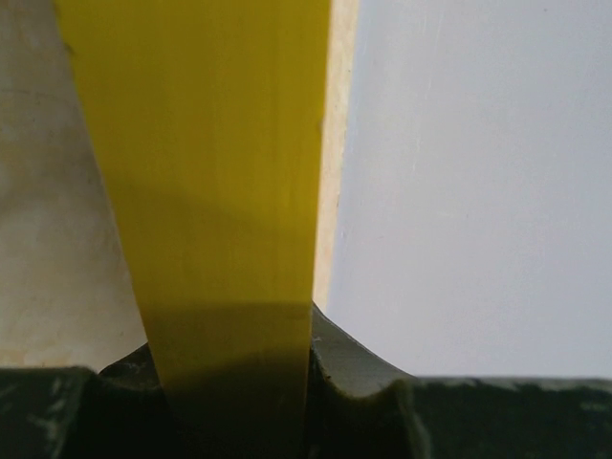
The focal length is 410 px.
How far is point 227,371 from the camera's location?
0.072 meters

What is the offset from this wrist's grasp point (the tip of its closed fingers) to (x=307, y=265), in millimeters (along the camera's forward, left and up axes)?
(-86, -17, 16)

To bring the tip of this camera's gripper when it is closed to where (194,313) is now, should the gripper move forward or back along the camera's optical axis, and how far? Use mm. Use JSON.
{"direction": "back", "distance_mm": 83}

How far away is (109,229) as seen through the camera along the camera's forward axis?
8.21 inches

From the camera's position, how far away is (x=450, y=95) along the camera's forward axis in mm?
492

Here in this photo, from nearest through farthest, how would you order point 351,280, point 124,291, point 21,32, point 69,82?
point 21,32
point 69,82
point 124,291
point 351,280

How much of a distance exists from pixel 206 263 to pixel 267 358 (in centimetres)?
2.2

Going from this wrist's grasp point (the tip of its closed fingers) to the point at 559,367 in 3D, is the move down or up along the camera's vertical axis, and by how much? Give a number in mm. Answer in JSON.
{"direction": "down", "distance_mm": 164}

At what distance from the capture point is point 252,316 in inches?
2.64

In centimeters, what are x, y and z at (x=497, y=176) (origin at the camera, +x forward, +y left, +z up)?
(50.9, -22.6, 6.3)

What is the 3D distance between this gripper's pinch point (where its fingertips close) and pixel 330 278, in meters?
0.520

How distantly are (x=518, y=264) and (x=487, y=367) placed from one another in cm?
17.9

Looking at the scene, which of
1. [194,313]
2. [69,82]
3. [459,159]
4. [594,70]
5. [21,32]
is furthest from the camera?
[459,159]

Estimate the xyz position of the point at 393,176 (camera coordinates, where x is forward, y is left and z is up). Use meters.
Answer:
(0.560, -0.114, 0.070)

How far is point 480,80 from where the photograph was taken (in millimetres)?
474

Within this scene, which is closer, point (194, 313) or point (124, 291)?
point (194, 313)

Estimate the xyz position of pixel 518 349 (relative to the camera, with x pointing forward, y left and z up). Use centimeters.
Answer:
(59.3, -29.2, -16.6)

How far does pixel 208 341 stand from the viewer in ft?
0.226

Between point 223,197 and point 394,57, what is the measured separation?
1.636 feet

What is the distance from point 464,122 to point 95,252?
43.7 centimetres

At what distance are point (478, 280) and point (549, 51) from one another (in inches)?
11.19

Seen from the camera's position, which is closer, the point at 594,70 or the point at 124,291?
the point at 124,291

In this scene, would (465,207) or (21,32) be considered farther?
(465,207)

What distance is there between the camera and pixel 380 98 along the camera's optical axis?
524mm

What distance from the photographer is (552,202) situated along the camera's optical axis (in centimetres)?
49.8

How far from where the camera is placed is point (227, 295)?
2.53 inches

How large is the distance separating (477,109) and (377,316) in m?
0.338
